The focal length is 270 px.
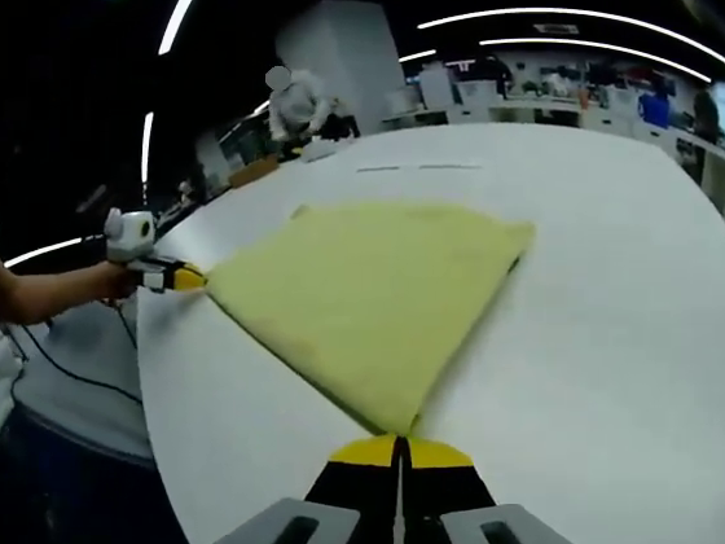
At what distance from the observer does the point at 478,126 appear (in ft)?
2.719

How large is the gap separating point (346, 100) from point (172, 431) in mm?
3287

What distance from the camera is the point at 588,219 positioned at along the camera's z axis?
21.6 cm

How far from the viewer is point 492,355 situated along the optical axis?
0.139 meters

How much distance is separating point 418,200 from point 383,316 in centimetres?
21.6

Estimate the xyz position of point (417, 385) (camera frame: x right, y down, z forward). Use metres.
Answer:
(0.029, 0.061, 0.138)

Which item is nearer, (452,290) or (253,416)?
(253,416)

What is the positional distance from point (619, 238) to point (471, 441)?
0.239 m

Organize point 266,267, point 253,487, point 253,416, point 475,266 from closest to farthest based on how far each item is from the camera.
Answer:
point 253,487 → point 253,416 → point 475,266 → point 266,267

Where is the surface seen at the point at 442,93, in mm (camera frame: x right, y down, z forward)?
(652, -1652, 2053)

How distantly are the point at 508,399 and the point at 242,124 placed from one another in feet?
19.527

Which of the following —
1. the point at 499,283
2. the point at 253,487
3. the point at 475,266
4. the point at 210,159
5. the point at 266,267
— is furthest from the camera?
the point at 210,159

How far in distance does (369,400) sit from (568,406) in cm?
10.9

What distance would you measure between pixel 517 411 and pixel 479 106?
8.252ft

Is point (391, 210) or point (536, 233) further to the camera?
point (391, 210)

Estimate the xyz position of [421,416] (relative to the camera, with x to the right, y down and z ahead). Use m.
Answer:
(0.029, 0.074, 0.125)

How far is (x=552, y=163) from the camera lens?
375 millimetres

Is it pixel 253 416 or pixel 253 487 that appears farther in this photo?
pixel 253 416

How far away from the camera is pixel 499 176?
0.364 m

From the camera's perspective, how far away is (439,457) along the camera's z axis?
77 mm

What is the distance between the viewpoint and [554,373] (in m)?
0.114

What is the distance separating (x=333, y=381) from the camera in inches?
6.30

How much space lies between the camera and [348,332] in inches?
7.56
